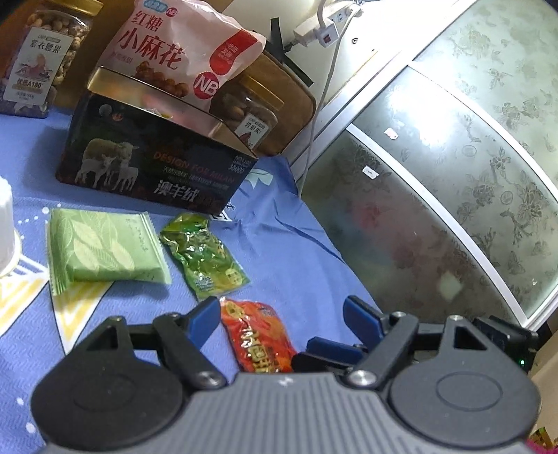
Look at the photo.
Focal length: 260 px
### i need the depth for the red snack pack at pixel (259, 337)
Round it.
about 0.19 m

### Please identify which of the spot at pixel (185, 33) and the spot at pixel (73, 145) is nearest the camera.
the spot at pixel (73, 145)

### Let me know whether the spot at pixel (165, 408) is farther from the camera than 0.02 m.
yes

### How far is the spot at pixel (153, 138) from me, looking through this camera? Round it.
about 0.19 m

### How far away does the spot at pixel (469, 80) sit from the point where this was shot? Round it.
about 0.45 m

